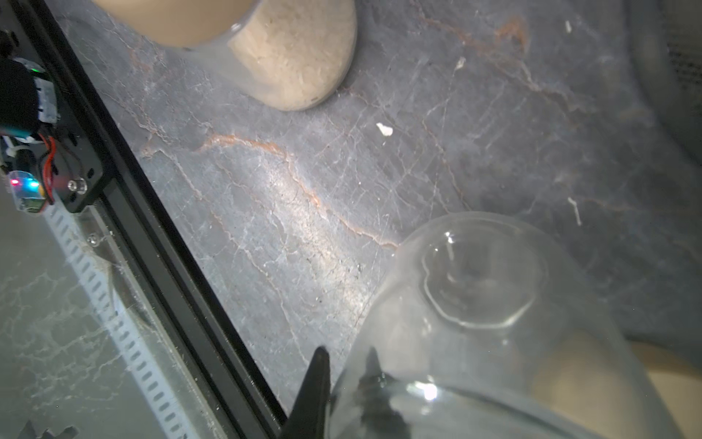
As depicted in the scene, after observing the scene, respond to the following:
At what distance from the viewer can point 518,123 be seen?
141 mm

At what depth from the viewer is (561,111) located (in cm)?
13.5

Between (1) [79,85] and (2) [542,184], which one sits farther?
(1) [79,85]

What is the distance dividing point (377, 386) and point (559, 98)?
0.165m

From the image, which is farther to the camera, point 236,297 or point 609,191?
point 236,297

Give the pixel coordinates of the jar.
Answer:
[475, 303]

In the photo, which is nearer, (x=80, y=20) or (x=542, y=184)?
(x=542, y=184)

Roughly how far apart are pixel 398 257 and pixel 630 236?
0.404 feet

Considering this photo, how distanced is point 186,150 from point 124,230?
105 millimetres

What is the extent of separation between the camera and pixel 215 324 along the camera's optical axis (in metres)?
0.217

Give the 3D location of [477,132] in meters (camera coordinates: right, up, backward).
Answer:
(0.080, 0.048, -0.147)

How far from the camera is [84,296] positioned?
257 mm

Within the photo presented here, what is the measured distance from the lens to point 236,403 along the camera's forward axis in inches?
8.62

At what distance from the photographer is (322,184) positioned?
17.7 centimetres

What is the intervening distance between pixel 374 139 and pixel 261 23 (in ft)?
0.302

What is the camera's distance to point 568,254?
0.462 feet

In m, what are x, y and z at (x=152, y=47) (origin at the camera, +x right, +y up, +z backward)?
(-0.160, 0.134, -0.205)

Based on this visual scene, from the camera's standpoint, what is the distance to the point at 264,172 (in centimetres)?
18.9
